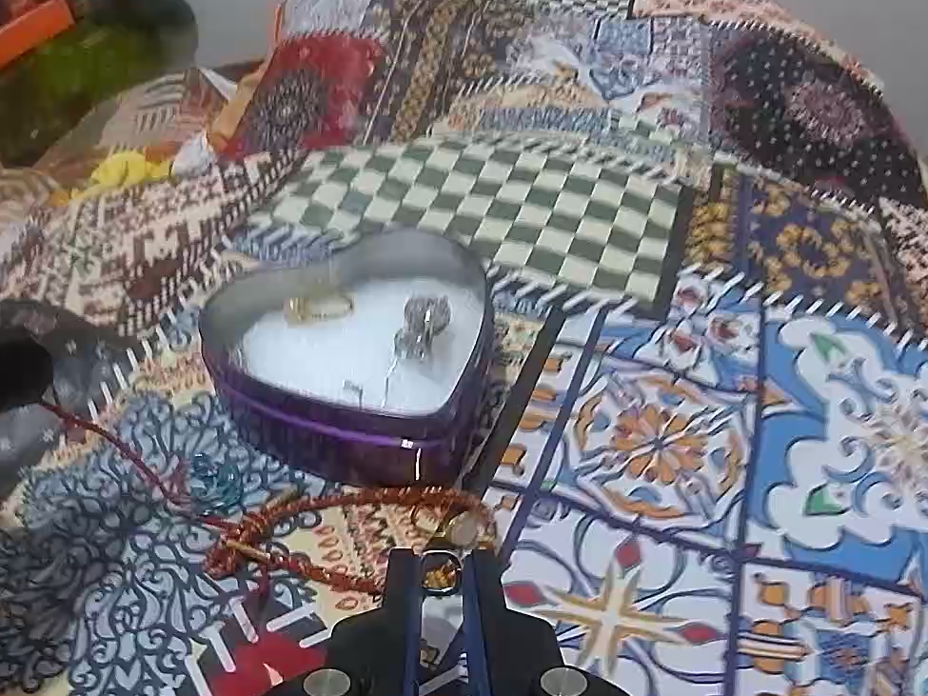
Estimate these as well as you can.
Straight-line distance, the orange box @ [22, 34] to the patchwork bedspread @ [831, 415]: 1747 millimeters.
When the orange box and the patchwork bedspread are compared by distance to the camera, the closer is the patchwork bedspread.
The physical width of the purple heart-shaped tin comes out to 93 millimeters.
